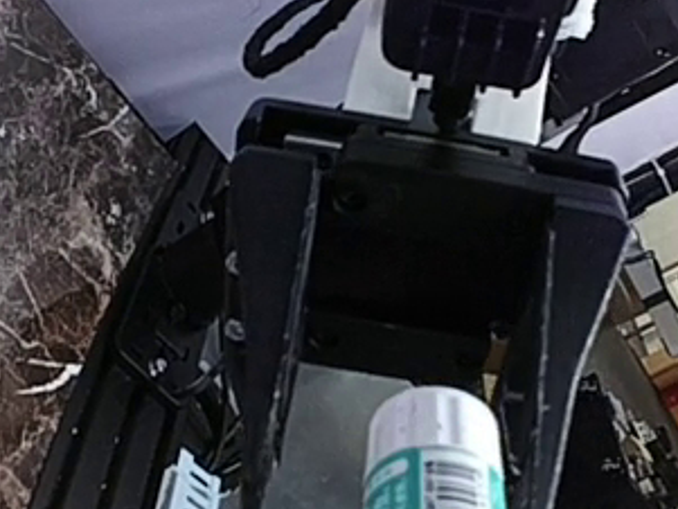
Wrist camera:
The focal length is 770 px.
Measured from the camera, the closer of the spot at (x=514, y=291) and the spot at (x=57, y=84) is the spot at (x=514, y=291).
The camera sees the spot at (x=604, y=212) at a depth of 174mm.
The spot at (x=460, y=350) lies at roughly 209mm from the camera.
Along the camera's viewing axis, the spot at (x=334, y=316) is 209mm out.
The camera sees the spot at (x=388, y=134) at a depth of 198mm.
Along the camera's viewing axis, the spot at (x=600, y=203) is 178mm out.
